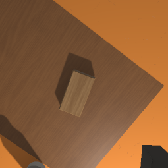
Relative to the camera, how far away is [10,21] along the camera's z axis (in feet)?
1.18

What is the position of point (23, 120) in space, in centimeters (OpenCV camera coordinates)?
(-12.1, 7.4, 38.7)

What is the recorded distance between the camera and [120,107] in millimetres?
376

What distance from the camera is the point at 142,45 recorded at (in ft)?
1.18

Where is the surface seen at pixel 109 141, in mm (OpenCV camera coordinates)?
(51, 115, 387)

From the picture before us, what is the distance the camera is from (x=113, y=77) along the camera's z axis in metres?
0.37

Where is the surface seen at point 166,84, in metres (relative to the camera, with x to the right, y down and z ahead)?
(0.154, 0.000, 0.368)

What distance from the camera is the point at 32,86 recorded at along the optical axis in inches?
14.81

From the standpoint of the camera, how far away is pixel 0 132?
15.43 inches

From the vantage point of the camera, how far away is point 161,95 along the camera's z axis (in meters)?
0.37

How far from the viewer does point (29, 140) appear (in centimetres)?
39.2

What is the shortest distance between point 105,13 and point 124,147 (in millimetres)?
257

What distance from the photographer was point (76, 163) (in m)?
0.40
